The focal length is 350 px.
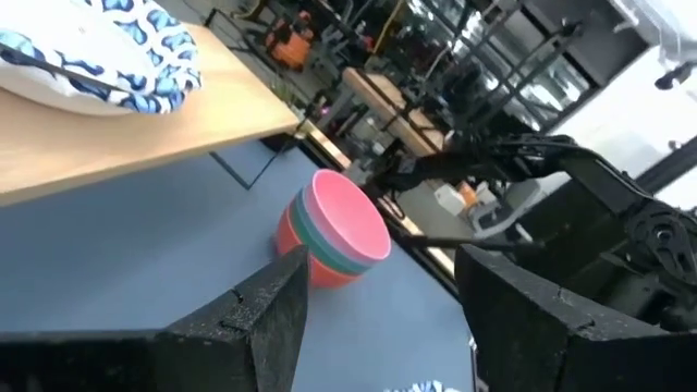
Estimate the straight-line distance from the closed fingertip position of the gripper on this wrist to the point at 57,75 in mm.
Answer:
215

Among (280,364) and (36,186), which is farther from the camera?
(36,186)

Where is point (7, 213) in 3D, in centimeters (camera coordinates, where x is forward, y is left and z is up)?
(32.2, 31.8, -1.3)

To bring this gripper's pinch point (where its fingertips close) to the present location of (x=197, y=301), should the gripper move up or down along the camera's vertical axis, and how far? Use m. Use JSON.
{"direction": "down", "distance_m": 0.095}

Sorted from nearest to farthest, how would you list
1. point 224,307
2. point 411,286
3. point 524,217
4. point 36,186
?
point 224,307 < point 36,186 < point 411,286 < point 524,217

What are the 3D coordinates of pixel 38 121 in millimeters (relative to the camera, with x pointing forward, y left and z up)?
(208, 186, 47)

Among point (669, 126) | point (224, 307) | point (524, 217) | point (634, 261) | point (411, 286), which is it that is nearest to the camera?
point (224, 307)

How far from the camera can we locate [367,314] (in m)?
0.601

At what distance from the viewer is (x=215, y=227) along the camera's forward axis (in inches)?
19.59

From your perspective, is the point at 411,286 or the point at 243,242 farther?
the point at 411,286

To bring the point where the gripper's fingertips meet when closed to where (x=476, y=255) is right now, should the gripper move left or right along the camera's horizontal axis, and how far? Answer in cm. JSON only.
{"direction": "right", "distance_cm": 2.4}

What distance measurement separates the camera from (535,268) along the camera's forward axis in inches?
31.28

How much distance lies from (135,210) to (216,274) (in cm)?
12.3

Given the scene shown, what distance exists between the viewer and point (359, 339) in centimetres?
54.4

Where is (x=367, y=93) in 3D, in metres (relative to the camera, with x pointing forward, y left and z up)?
(2.346, -0.104, 0.713)

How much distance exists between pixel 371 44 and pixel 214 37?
179.94 inches

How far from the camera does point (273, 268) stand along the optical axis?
86mm

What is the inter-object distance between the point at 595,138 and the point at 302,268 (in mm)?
5750

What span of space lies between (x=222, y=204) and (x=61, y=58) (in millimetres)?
360

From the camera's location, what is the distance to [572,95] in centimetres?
492.0

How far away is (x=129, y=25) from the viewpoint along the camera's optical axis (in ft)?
0.920

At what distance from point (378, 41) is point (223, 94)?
185.61 inches

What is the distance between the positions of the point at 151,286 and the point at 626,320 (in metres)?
0.409

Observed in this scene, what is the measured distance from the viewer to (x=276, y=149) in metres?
0.787

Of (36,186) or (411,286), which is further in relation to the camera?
(411,286)

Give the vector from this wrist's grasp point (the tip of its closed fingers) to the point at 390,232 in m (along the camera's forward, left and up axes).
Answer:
(0.779, -0.086, -0.062)

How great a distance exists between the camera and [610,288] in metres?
0.393
